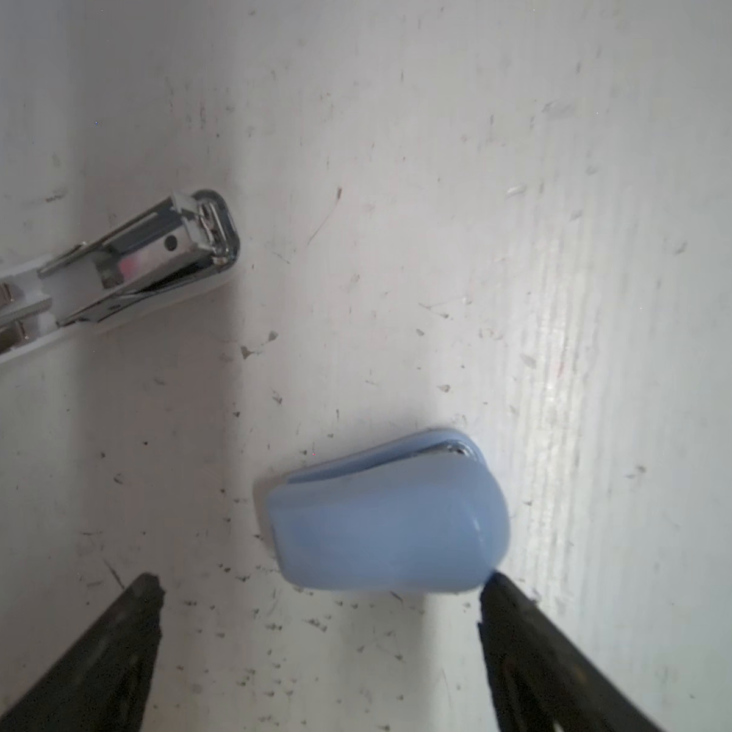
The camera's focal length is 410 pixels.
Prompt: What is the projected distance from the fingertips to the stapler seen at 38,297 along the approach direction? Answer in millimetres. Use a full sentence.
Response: The along-axis distance from the fingertips to the stapler seen at 38,297 works out to 55 mm.

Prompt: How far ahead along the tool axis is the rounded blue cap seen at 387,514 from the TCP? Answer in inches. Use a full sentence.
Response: The approach depth from the fingertips to the rounded blue cap seen at 387,514 is about 0.3 in.

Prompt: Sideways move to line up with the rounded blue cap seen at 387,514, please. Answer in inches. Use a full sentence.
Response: Compared with the fingertips, the rounded blue cap seen at 387,514 sits off to the side by 0.7 in to the right.

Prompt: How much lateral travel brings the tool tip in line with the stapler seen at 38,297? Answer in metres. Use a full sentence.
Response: Centering the tool tip on the stapler seen at 38,297 calls for a sideways translation of 0.081 m to the left.

